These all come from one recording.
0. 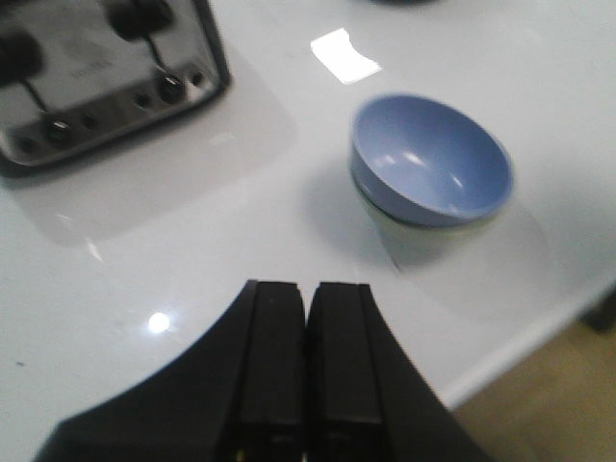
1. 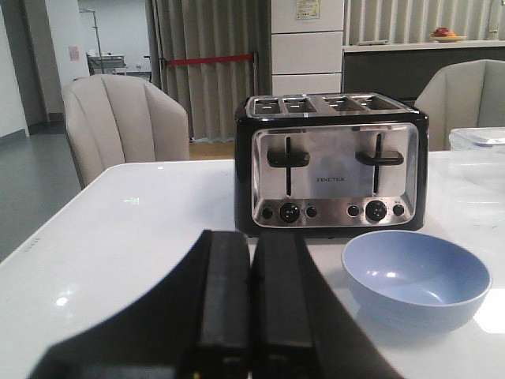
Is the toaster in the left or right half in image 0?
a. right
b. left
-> b
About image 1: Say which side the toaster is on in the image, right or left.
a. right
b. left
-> a
